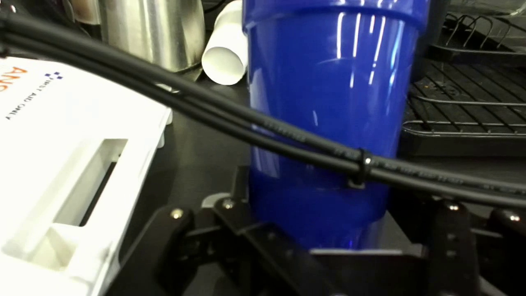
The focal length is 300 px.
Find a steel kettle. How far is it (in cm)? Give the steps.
Pixel: (156, 33)
Edges: (102, 36), (204, 36)
Size in the image = 204 − 102 = 102 px
Actual size ≈ 11.9 cm
Depth = focal length × actual size ÷ size in the image = 300 × 11.9 ÷ 102 = 35.0 cm
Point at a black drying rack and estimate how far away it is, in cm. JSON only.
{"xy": [464, 144], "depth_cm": 26.9}
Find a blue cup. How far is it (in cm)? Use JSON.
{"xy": [320, 95], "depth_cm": 10.9}
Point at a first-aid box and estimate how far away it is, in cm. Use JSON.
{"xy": [95, 102], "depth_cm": 22.6}
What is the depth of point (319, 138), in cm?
10.3
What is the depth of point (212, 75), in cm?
38.6
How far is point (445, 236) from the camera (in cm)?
9.5
